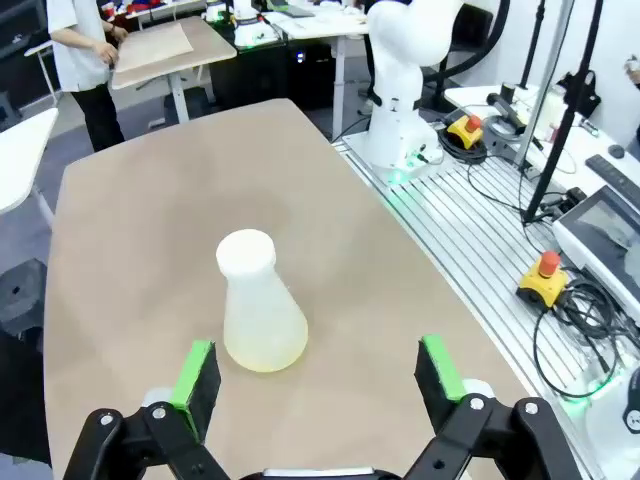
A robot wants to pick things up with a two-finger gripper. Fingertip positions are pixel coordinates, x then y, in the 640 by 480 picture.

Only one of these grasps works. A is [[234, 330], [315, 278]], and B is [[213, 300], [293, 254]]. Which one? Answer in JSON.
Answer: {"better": "B", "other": "misses"}

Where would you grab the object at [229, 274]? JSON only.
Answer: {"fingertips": [[215, 291], [290, 272]]}

